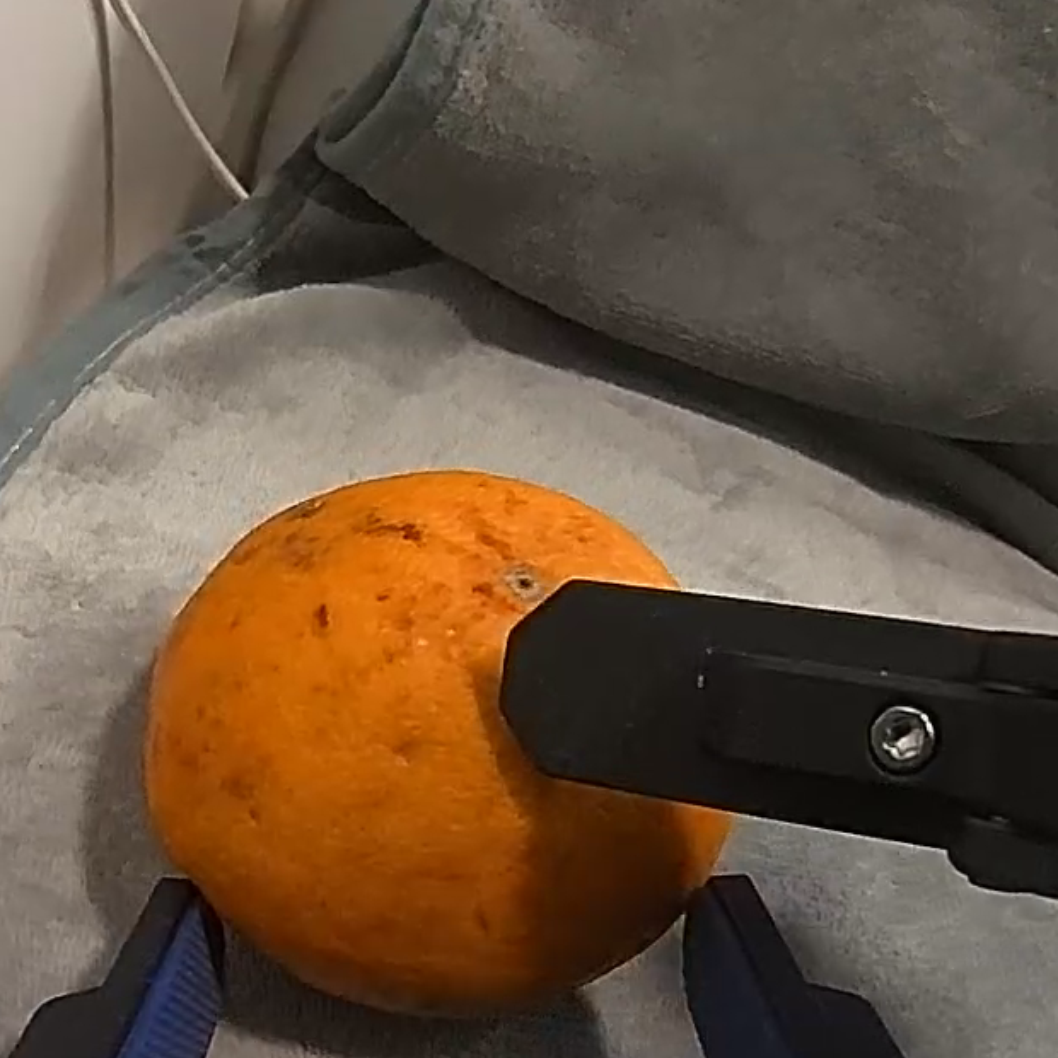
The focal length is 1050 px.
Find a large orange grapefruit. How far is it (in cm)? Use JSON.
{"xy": [338, 785], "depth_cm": 10.6}
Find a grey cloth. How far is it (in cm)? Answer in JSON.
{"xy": [869, 69], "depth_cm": 19.8}
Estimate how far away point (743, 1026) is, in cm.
9.7
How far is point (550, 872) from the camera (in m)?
0.11
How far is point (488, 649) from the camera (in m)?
0.11
